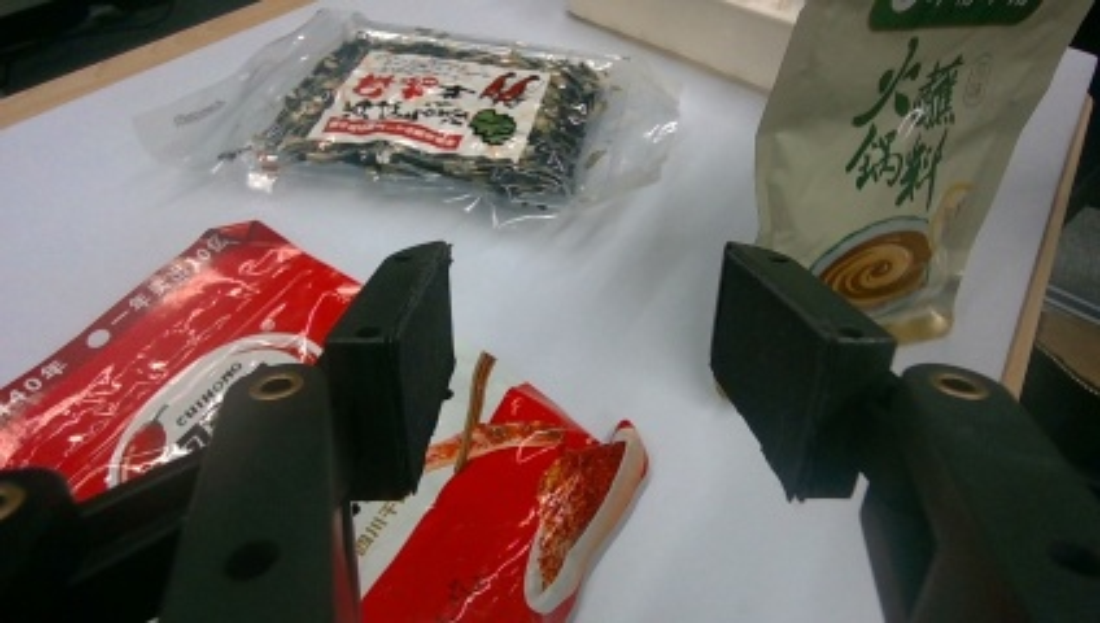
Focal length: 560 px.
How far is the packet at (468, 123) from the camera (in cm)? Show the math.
Actual size ≈ 26.8 cm
Edge pixels: (211, 88), (666, 151)
Apparent size = sqrt((666 - 211)^2 + (151 - 88)^2) = 459 px
Depth = focal length * actual size / apparent size = 560 * 26.8 / 459 = 32.7 cm
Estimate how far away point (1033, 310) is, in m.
0.270
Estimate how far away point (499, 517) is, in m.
0.179
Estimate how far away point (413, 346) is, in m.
0.086
